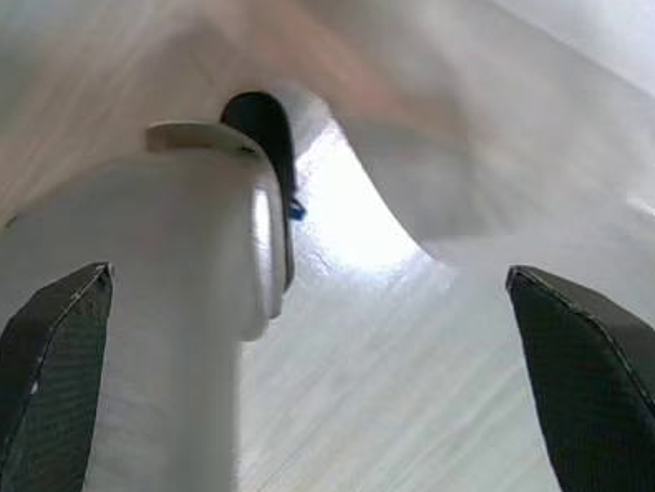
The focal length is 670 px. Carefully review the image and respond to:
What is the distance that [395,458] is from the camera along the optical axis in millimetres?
681

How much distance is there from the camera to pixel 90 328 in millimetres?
97

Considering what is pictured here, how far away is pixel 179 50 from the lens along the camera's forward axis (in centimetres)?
59.6

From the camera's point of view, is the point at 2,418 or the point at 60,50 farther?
the point at 60,50

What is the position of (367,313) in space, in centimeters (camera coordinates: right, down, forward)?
(3.6, 6.3, 65.6)

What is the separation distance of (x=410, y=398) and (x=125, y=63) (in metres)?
0.416

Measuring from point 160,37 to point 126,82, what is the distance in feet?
0.169

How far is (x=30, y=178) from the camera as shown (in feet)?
2.041

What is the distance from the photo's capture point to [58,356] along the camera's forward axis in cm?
8.4

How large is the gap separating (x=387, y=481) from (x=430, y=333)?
155mm

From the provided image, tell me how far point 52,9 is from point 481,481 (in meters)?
0.605

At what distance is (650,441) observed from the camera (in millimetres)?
79

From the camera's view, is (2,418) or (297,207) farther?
(297,207)

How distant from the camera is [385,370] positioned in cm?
66.5

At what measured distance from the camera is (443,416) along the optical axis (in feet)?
2.202

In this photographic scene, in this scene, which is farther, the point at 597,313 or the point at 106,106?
the point at 106,106

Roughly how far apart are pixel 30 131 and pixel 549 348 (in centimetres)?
61.2

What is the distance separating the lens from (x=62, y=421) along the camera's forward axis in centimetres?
8.4

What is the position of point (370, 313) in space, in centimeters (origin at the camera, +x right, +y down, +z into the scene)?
(3.9, 6.3, 65.5)

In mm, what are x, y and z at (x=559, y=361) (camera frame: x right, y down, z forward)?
(32, 16, 100)

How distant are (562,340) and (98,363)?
0.068m
